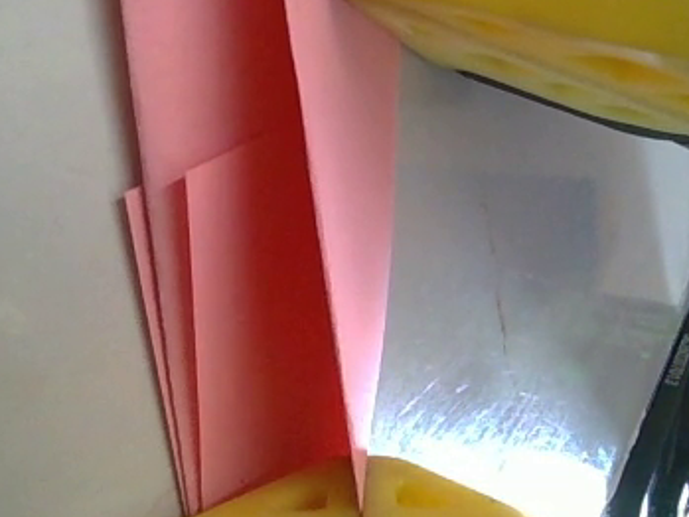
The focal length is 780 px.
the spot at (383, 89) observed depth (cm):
9.7
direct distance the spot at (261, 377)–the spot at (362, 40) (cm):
4.0
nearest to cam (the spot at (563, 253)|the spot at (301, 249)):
spot at (301, 249)
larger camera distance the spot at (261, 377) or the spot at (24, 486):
spot at (261, 377)
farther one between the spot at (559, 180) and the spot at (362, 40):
spot at (559, 180)
